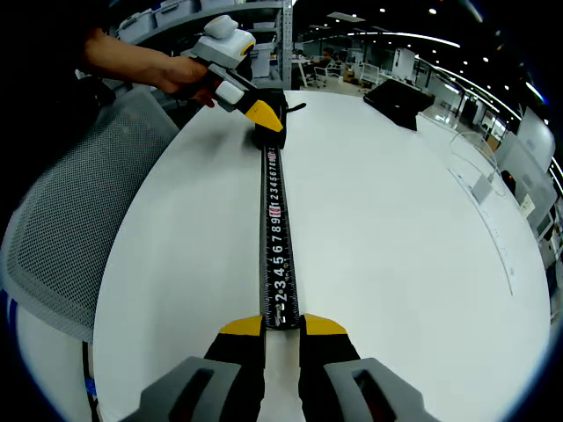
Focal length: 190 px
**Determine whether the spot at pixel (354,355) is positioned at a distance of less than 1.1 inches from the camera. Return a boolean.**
false

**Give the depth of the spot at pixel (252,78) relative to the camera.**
90.1 centimeters

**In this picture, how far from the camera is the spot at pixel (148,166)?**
27.1 centimeters

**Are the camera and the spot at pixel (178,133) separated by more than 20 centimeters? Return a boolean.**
true

